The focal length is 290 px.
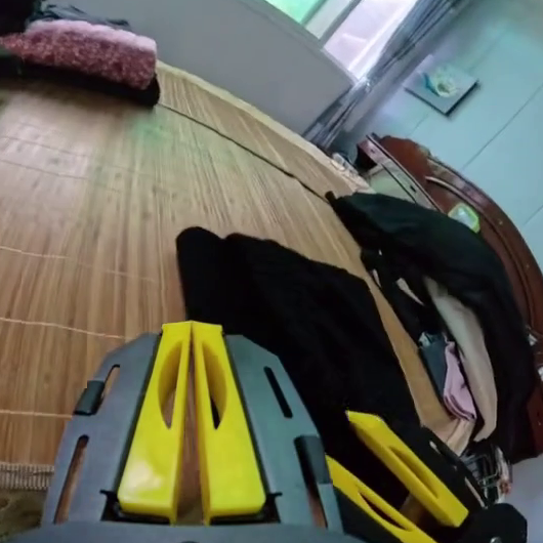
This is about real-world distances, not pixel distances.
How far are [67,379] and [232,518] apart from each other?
0.187m

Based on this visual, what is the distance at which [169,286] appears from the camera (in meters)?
0.307

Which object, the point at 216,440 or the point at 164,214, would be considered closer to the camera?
the point at 216,440

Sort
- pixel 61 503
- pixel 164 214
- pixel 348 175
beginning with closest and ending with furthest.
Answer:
pixel 61 503 < pixel 164 214 < pixel 348 175

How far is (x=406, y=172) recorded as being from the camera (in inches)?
85.62

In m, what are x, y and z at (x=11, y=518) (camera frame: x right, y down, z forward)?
(-0.166, 0.164, 0.089)

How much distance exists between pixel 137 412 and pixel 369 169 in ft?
8.807

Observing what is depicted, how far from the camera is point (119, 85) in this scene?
0.575 m

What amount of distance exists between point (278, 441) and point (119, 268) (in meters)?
0.266

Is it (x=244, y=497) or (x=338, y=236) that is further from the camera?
(x=338, y=236)

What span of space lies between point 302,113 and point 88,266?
291.8 cm

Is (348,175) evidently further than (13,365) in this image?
Yes

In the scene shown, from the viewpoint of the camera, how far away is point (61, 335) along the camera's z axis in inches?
7.34

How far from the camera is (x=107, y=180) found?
360 millimetres

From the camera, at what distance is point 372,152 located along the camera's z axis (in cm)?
246.5

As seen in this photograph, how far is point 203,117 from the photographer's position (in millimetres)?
872

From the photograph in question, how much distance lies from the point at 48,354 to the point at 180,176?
0.408 meters

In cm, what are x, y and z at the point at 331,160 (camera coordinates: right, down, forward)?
(47.8, -83.9, 217.9)

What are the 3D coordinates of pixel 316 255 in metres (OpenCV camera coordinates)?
(0.101, -0.037, 0.667)

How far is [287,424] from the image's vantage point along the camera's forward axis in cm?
7.7

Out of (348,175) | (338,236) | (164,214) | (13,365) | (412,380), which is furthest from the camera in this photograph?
(348,175)

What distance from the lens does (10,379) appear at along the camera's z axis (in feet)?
0.446

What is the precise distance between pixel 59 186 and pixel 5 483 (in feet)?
1.096
